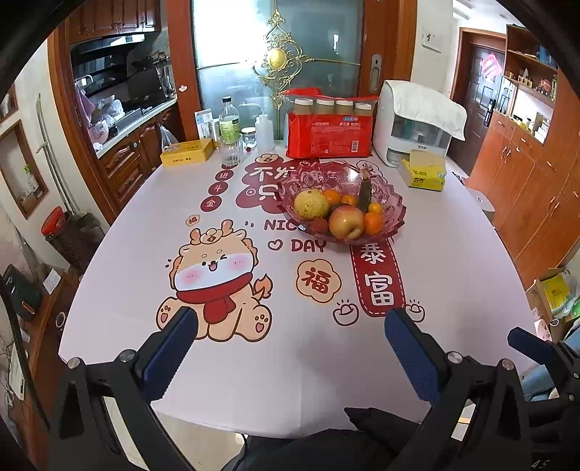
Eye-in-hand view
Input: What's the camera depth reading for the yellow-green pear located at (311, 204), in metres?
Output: about 0.401m
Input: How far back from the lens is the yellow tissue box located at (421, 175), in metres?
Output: about 0.562m
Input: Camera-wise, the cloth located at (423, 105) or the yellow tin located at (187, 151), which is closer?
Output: the cloth
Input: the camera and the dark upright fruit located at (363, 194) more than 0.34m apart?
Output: yes
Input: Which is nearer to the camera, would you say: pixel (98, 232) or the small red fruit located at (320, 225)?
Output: the small red fruit located at (320, 225)
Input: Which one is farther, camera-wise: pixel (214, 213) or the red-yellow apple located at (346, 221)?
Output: pixel (214, 213)
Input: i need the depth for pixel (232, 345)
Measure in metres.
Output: about 0.314m
